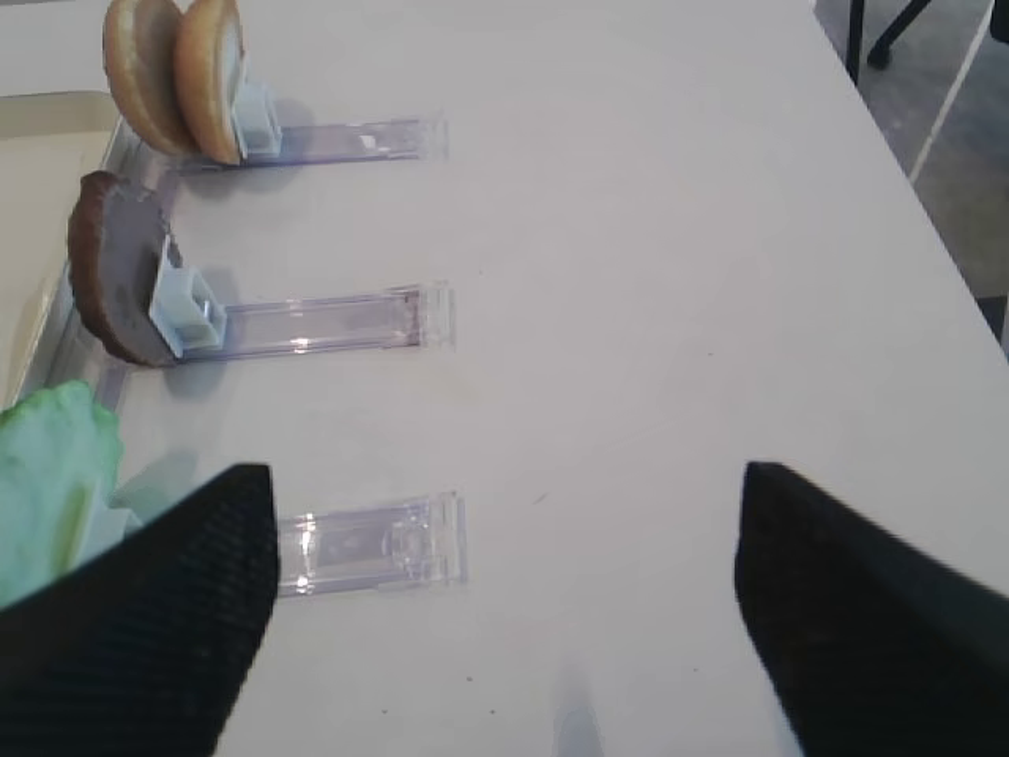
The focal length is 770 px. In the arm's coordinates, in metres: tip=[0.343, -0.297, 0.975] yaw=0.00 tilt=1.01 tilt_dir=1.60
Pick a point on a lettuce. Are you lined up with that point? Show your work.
Lettuce: at (55, 473)
Spot straight below the gripper: (531, 746)
Error right in the picture ≈ -0.171 m
Error up in the picture ≈ 0.082 m
Picture right, in the arm's axes = (cos(yaw), sin(yaw)) = (cos(0.00), sin(0.00)) = (1.000, 0.000)
Picture up, in the arm's axes = (-sin(yaw), cos(yaw)) = (0.000, 1.000)
Move = error right * picture right + error up * picture up = -0.171 * (1.000, 0.000) + 0.082 * (0.000, 1.000) = (-0.171, 0.082) m
Goal = tip + move = (0.343, -0.297) + (-0.171, 0.082) = (0.172, -0.215) m
Length of the move = sqrt((-0.171)^2 + 0.082^2) = 0.190 m
Lined up (within 0.02 m)? 0.190 >= 0.02, so no
